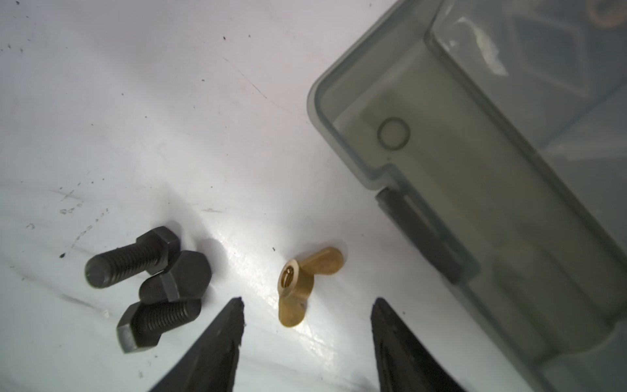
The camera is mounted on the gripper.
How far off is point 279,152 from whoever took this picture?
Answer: Approx. 4.8 inches
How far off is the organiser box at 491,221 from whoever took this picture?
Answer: Approx. 4.1 inches
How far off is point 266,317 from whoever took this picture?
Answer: Approx. 5.0 inches
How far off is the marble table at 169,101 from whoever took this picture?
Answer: Approx. 5.3 inches
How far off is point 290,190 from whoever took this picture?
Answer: Approx. 4.8 inches
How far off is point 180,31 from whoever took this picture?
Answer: Approx. 5.2 inches
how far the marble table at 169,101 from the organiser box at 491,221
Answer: Approx. 7.3 inches
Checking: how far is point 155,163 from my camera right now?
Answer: Approx. 5.4 inches
